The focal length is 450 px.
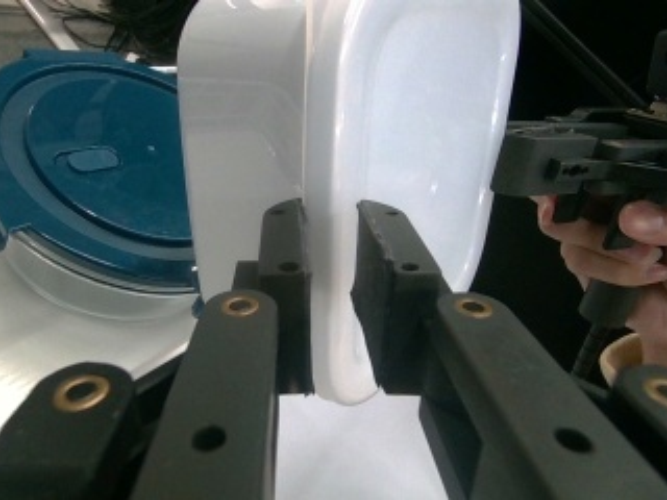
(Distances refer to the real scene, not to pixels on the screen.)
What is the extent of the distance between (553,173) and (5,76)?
0.238 m

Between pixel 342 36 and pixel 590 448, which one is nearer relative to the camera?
pixel 590 448

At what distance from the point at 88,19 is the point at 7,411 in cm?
197.6

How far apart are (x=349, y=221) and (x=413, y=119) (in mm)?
61

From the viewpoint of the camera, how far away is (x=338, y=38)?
102 mm

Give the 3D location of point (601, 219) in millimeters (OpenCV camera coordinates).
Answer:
(127, -14, 224)

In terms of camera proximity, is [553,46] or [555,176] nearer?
[555,176]

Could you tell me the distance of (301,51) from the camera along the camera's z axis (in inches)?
4.46

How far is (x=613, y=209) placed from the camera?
202 millimetres

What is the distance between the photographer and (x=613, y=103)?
1.100 meters

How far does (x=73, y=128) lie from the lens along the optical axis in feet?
0.644

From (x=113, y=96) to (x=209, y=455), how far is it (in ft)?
0.741

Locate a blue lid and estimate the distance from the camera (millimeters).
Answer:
[86,178], 184 millimeters

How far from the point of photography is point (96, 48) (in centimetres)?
161.6

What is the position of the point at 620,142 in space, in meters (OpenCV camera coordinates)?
(0.116, -0.044, 0.192)

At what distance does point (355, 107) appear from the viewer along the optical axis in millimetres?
107

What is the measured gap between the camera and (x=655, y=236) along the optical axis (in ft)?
0.641

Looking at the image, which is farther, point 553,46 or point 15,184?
point 553,46
